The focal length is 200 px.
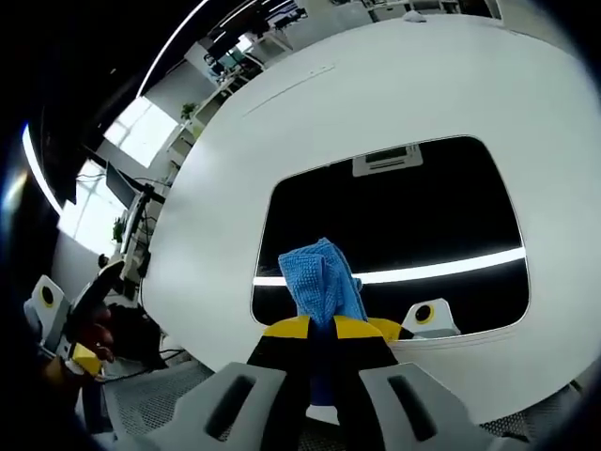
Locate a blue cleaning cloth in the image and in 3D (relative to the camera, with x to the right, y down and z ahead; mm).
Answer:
(317, 272), at (3, 25, 108)

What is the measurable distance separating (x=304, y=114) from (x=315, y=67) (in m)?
0.264

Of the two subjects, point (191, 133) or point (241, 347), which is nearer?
point (241, 347)

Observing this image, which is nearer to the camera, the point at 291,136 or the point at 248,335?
the point at 248,335

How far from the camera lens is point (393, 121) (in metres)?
0.180

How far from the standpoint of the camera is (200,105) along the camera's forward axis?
10.555ft

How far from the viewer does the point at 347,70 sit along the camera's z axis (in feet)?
0.964

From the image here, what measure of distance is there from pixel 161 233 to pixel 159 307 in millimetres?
266

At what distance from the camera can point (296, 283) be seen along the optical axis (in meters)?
0.111

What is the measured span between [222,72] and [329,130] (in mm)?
4787

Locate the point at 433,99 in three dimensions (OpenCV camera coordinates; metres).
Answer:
(0.144, -0.154, 0.164)

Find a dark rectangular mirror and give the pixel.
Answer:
(394, 211)

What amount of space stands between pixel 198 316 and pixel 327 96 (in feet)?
1.282

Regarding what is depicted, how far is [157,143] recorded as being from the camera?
345.4 cm

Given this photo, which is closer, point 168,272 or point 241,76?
point 168,272

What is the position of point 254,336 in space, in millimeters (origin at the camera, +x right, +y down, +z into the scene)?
(-54, 102, 162)

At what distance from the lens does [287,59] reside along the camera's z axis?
665 millimetres

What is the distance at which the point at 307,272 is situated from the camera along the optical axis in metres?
0.110

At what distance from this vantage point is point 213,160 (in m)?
0.424
